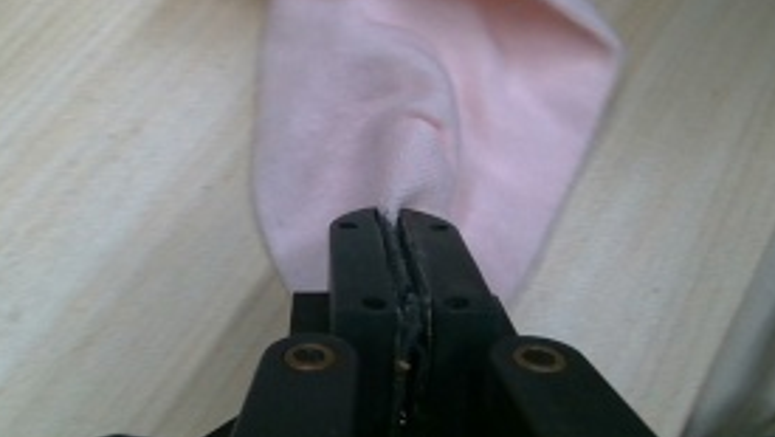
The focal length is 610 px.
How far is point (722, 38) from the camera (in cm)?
14.0
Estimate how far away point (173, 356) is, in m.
0.111
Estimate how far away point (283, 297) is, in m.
0.113
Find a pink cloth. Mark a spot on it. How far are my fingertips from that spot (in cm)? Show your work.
Where the fingertips would meet: at (387, 272), depth: about 11.4 cm
Pink cloth: at (441, 57), depth: about 11.7 cm
Ahead = object depth - fingertip depth = 11.7 - 11.4 = 0.3 cm
Right of the fingertips: about 1.1 cm
Down from the fingertips: about -4.1 cm
Distance = sqrt(ahead^2 + right^2 + down^2) = sqrt(0.3^2 + 1.1^2 + (-4.1)^2) = 4.3 cm
